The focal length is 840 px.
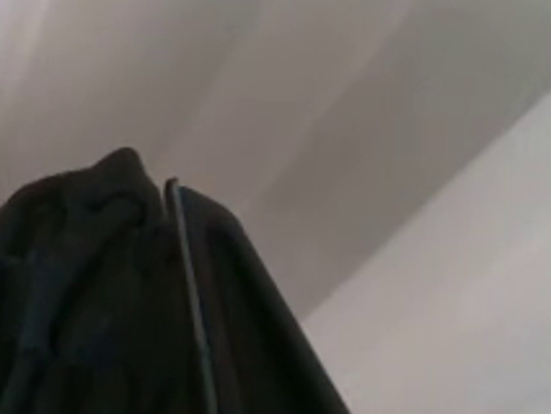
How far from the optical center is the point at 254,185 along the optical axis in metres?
0.57

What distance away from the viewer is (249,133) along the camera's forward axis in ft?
1.76

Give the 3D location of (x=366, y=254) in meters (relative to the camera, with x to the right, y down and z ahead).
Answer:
(0.055, 0.032, 0.581)

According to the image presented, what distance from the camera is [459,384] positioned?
657mm

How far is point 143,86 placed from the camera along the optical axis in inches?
21.20

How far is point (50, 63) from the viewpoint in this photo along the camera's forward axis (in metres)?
0.56

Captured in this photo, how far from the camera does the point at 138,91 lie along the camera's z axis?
543 mm

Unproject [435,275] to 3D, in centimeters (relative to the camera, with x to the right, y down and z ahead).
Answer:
(9.9, 4.5, 58.1)

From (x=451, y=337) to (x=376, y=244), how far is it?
0.329 feet

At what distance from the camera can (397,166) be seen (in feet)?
1.75

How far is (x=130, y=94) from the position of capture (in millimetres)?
547

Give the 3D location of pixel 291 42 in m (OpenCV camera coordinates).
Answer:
(0.006, -0.092, 0.490)

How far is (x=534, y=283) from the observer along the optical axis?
1.880ft

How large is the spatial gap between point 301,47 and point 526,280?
0.693 ft
